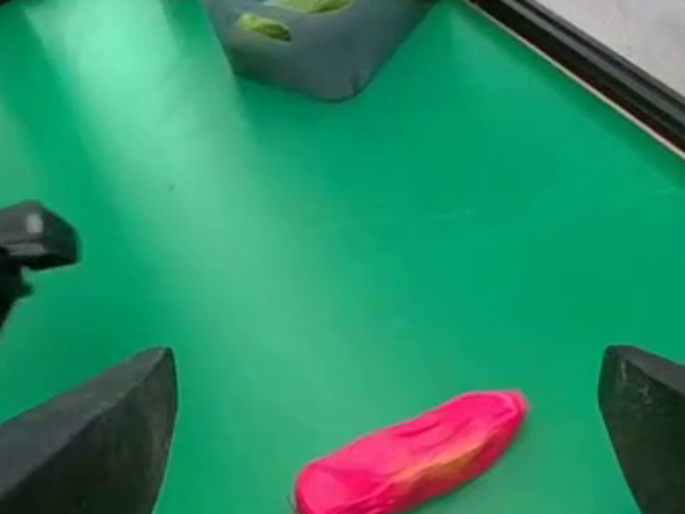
Aiming the tool tip at the pink-red pepper at [410, 459] without moving forward requires 3 centimeters to the right and 14 centimeters down.
To be level with the pink-red pepper at [410, 459], the gripper must still advance 16 centimeters.
